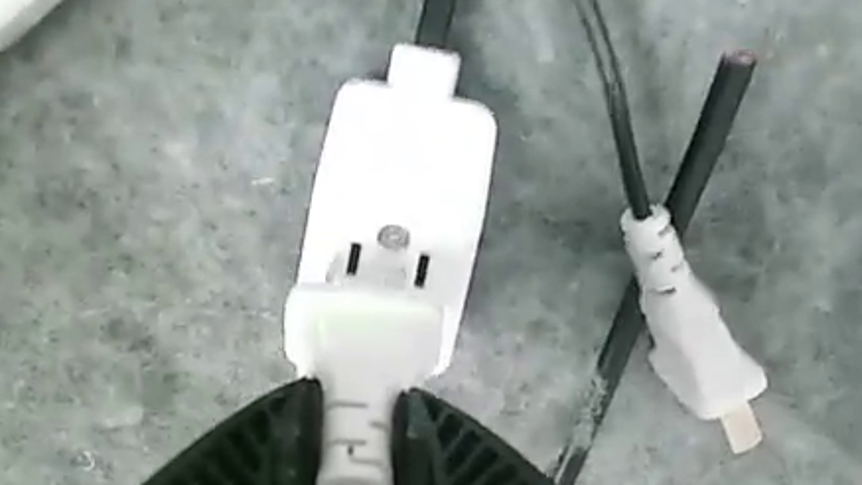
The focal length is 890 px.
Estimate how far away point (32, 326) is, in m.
0.176
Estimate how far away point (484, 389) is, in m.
0.182
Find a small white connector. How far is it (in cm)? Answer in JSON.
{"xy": [701, 361], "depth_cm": 16.1}
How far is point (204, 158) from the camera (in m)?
0.167
